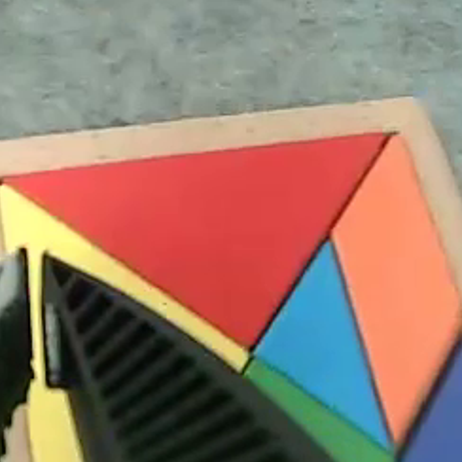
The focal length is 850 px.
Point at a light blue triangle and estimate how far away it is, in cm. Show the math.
Location: (313, 341)
Opposite edges: (276, 368), (360, 344)
Apparent size = sqrt((360 - 276)**2 + (368 - 344)**2) = 87 px
Physical size ~ 2.0 cm
Depth = focal length * physical size / apparent size = 850 * 2.0 / 87 = 19.5 cm
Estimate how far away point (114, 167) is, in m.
0.205
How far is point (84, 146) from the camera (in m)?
0.207
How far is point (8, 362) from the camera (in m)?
0.116
